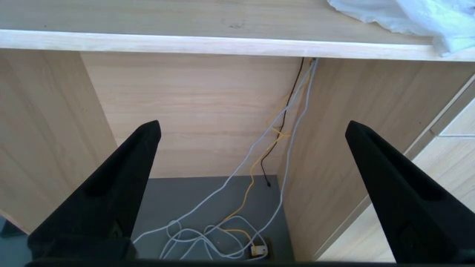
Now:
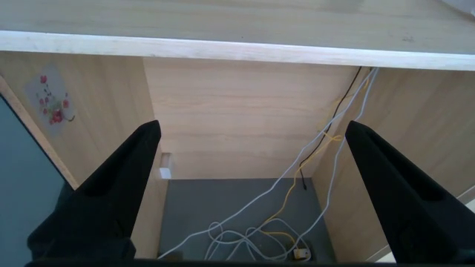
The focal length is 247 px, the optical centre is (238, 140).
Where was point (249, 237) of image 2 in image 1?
[206, 235]
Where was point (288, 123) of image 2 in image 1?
[241, 120]
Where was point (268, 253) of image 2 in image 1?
[224, 250]
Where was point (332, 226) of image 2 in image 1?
[290, 223]
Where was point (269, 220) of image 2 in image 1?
[228, 217]
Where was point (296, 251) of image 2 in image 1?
[253, 248]
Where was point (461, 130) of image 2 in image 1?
[374, 121]
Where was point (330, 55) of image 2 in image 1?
[128, 40]
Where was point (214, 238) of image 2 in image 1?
[171, 236]
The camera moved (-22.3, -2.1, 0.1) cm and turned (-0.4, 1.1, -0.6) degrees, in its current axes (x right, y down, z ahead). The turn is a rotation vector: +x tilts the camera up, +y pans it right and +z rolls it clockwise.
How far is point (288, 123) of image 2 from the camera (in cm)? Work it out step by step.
In image 1: (241, 120)
Lens distortion: small
Without the rotation = (241, 120) rotated by (0.4, -1.1, 0.6) degrees = (236, 118)
Disparity in x = 236 − 288 = -52 px
Pixels from centre = 236 − 238 = -2 px
Depth = (focal length × move right − pixels from centre × move ahead) / disparity = (247 × (-22.3) − (-2) × 0.1) / (-52) = (-5508.1 − (-0.2)) / (-52) = -5507.9 / (-52) = 105.9 cm
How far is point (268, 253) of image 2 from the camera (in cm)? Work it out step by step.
In image 1: (224, 250)
Lens distortion: small
Without the rotation = (224, 250) rotated by (0.4, -1.1, 0.6) degrees = (218, 248)
Disparity in x = 218 − 268 = -50 px
Pixels from centre = 218 − 238 = -20 px
Depth = (focal length × move right − pixels from centre × move ahead) / disparity = (247 × (-22.3) − (-20) × 0.1) / (-50) = (-5508.1 − (-2)) / (-50) = -5506.1 / (-50) = 110.1 cm
